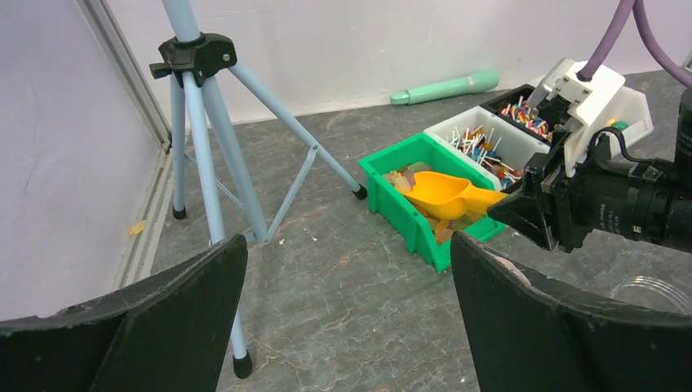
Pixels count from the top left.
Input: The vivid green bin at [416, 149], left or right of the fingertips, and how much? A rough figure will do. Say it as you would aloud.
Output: Right ten centimetres.
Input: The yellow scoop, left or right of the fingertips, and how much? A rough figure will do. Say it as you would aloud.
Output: Right twelve centimetres.
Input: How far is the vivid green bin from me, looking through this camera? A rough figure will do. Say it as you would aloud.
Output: Fifty-four centimetres.
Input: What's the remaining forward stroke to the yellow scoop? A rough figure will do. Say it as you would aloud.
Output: Twenty-one centimetres.
